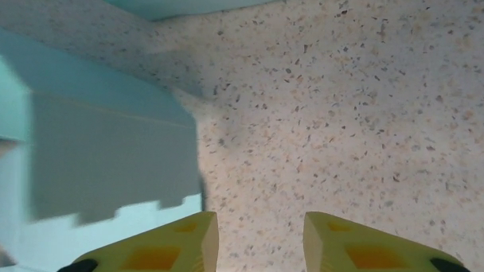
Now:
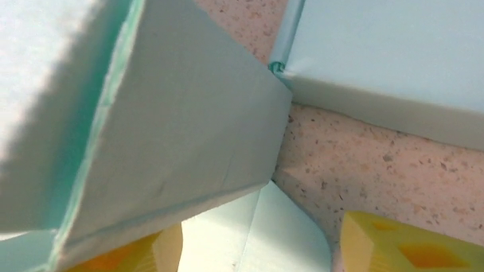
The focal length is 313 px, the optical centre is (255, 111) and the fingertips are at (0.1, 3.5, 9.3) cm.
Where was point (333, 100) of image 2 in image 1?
[158, 5]
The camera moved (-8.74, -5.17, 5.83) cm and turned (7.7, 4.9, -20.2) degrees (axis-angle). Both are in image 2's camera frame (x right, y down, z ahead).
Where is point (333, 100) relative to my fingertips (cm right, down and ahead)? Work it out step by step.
In image 1: (158, 5)
Lens distortion: small
Corrected for the turn = (158, 5) rotated by (-7.7, -4.9, 20.2) degrees = (168, 17)
Parallax in x = 168 - 333 = -165 px
Pixels from centre = 168 - 255 = -87 px
Depth = (focal length * move right - pixels from centre * move ahead) / parallax = (313 * (-8.74) - (-87) * 5.83) / (-165) = (-2735.62 - (-507.21)) / (-165) = -2228.41 / (-165) = 13.5 cm
Right of the camera = (x - centre x) * depth / focal length = (333 - 255) * 13.5 / 313 = 3.4 cm
Down from the camera = (y - centre y) * depth / focal length = (100 - 111) * 13.5 / 313 = -0.5 cm
Offset = (right, down, depth) - fingertips = (3.4, -0.5, 13.5) - (0.1, 3.5, 9.3) = (3.3, -4.0, 4.2) cm
Between the fingers? no
